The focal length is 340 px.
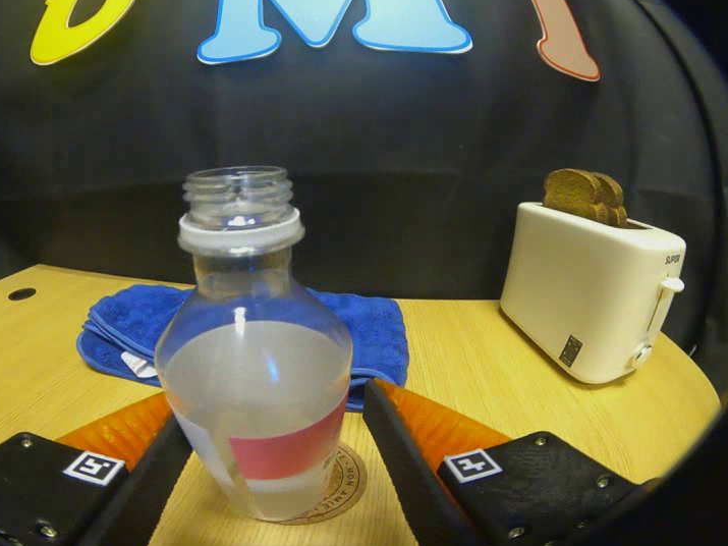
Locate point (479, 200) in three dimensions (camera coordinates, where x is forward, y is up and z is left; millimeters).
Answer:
(336, 86, -131)

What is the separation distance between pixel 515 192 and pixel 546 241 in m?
0.099

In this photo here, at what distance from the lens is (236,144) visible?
0.301 meters

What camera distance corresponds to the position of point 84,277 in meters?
0.368

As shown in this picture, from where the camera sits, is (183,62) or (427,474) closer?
(427,474)

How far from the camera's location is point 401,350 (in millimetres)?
219

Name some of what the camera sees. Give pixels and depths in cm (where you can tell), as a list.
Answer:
- water bottle (255, 374)
- white toaster (591, 291)
- round coaster (335, 496)
- folded blue towel (378, 328): 24.6 cm
- wooden table (524, 384): 22.7 cm

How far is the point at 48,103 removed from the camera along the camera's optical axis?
241 mm

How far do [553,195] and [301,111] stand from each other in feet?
0.874

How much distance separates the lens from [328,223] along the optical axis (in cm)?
34.4

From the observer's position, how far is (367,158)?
1.031ft

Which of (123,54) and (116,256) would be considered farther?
(116,256)

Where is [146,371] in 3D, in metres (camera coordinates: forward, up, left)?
(0.192, -0.089, 0.155)

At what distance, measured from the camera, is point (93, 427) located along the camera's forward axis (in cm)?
7.3

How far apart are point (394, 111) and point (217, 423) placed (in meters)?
0.329

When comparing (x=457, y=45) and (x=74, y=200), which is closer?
(x=457, y=45)

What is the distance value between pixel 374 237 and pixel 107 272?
392mm

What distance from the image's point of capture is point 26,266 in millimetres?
374
